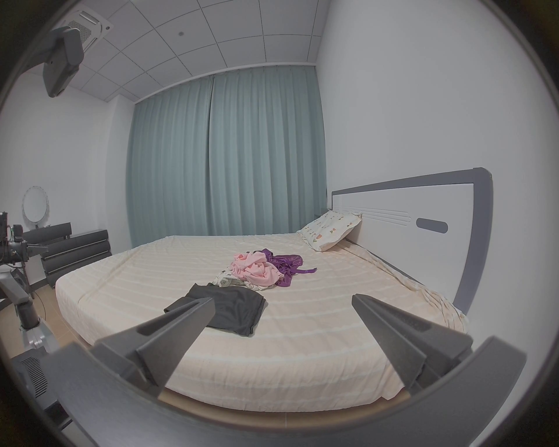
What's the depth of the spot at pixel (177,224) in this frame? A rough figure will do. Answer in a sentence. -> From the lens, the spot at pixel (177,224) is about 2.00 m away.
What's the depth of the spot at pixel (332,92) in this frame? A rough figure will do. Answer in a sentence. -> From the lens, the spot at pixel (332,92) is about 1.28 m away.
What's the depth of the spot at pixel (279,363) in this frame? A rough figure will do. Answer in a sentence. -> From the lens, the spot at pixel (279,363) is about 0.28 m away.
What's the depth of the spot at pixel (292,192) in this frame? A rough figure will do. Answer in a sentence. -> From the lens, the spot at pixel (292,192) is about 1.94 m away.
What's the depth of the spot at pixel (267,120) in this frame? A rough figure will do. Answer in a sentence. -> From the lens, the spot at pixel (267,120) is about 1.79 m away.
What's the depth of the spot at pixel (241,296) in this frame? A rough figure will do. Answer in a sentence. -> From the lens, the spot at pixel (241,296) is about 0.49 m away.
